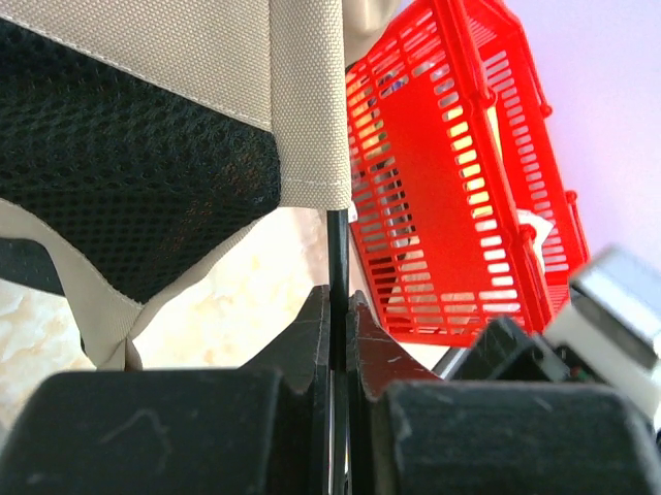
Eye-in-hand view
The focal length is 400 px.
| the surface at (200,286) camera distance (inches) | 15.5 |
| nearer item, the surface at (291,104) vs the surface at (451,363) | surface at (291,104) |
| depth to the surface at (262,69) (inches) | 4.2 |
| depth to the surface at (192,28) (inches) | 4.0 |
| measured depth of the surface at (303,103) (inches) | 4.2 |
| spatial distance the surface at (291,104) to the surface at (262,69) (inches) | 0.5 |
